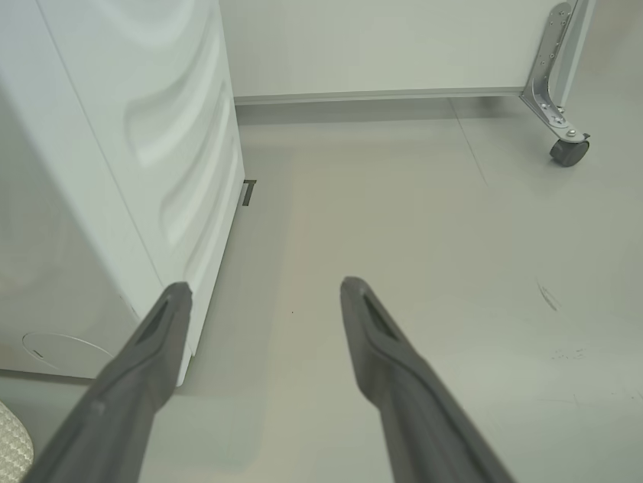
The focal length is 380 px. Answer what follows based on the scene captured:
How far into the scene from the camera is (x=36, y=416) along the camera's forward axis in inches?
15.70

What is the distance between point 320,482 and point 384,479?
0.062 m

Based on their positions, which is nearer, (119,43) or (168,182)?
(119,43)

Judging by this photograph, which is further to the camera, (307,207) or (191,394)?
(307,207)

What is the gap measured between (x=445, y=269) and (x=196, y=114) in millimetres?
404

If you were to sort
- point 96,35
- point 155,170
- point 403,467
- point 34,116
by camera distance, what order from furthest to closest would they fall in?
point 155,170
point 96,35
point 34,116
point 403,467

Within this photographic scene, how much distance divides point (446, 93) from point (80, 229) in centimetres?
80.3

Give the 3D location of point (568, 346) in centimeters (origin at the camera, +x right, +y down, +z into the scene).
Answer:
(29.5, 12.6, 49.6)

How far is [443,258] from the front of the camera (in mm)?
598

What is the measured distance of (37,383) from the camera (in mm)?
424

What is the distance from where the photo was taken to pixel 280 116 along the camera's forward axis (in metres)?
0.929

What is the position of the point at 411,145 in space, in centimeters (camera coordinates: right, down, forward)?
(18.4, -19.8, 82.4)

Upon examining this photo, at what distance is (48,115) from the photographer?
0.194 m

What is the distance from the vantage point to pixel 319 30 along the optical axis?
739mm

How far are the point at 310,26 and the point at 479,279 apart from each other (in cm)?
55.0

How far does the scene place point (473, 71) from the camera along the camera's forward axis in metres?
0.818

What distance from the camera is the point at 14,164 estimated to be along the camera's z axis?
193mm
